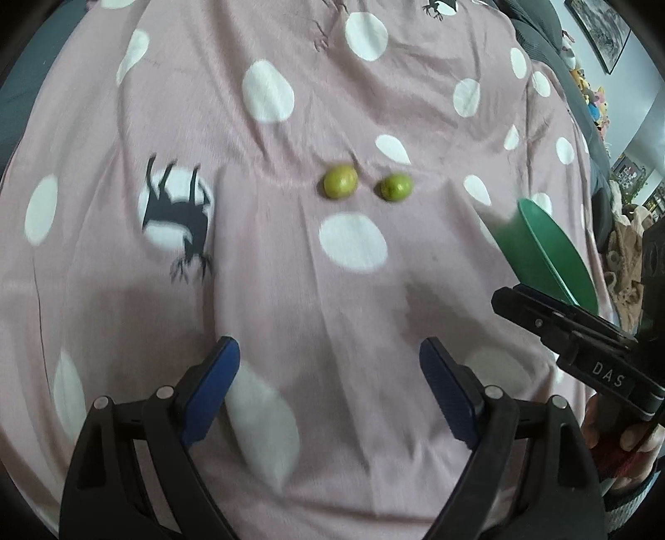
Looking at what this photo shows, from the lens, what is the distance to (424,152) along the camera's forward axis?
35.7 cm

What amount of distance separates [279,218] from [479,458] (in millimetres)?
225

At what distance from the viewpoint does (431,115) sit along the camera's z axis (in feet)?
1.032

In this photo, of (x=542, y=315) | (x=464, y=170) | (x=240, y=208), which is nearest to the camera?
(x=542, y=315)

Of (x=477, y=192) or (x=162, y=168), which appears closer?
(x=162, y=168)

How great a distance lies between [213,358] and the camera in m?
0.088

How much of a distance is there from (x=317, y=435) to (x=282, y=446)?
0.021 metres

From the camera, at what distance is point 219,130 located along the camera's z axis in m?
0.190

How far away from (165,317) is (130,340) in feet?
0.104

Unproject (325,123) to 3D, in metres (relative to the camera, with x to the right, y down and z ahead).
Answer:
(-0.009, -0.165, 0.251)

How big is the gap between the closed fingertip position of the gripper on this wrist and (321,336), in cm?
4.2

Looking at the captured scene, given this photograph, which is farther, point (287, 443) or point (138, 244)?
point (138, 244)

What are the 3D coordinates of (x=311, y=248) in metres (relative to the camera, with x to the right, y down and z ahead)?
(-0.018, -0.020, 0.219)

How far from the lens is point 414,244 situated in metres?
0.260

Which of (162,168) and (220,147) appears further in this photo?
(220,147)

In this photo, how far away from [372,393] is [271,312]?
3.39 inches

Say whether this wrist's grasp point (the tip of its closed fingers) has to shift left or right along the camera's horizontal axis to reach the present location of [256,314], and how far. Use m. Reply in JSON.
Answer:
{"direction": "left", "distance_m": 0.049}

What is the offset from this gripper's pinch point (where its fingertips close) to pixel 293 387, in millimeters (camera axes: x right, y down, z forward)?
(-23, 34, 8)

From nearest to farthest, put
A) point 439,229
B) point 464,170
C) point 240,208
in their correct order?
point 240,208 → point 439,229 → point 464,170

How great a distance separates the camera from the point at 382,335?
0.612 ft

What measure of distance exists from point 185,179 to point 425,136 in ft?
1.121

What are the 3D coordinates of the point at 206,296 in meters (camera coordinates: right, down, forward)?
(-0.091, 0.018, 0.167)

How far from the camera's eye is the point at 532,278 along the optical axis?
0.701 feet

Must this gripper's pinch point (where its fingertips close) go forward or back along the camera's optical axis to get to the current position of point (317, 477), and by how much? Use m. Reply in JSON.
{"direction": "back", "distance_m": 0.033}

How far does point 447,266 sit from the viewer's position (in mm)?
254

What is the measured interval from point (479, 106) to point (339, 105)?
0.259 m

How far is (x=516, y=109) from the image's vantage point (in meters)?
0.344
